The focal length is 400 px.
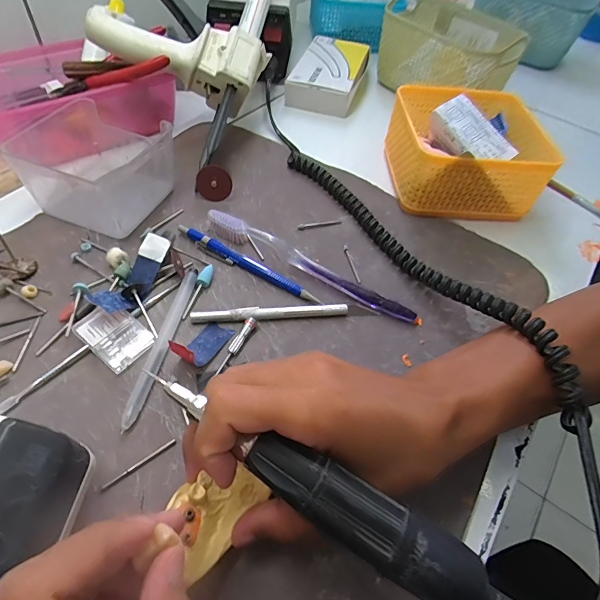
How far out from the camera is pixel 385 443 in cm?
18.5

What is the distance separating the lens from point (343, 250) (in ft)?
1.146

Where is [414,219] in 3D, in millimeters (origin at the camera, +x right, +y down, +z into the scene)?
(108, -76, 381)

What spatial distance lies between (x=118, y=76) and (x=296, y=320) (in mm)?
288

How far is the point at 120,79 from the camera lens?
0.377 meters

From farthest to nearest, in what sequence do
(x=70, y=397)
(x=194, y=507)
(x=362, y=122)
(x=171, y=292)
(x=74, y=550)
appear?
(x=362, y=122) > (x=171, y=292) > (x=70, y=397) > (x=194, y=507) > (x=74, y=550)

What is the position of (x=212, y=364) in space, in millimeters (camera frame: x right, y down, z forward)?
(-59, 44, 273)

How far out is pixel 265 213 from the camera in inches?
14.67

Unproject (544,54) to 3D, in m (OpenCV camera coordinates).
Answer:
(0.393, -0.395, 0.649)

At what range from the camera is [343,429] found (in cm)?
17.9

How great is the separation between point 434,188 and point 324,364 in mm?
235

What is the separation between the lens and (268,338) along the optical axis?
0.952ft

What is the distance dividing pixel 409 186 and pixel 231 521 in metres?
0.304

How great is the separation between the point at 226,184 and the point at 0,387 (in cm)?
23.1

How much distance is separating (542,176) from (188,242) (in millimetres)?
315

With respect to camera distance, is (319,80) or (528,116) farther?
(319,80)

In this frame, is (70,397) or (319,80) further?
(319,80)

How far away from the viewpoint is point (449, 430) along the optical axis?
0.207 meters

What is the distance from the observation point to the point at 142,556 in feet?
0.493

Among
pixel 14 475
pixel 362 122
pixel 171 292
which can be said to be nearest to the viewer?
pixel 14 475

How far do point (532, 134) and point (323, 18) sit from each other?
371 mm

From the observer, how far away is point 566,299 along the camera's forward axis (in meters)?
0.291

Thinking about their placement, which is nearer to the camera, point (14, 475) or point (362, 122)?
point (14, 475)
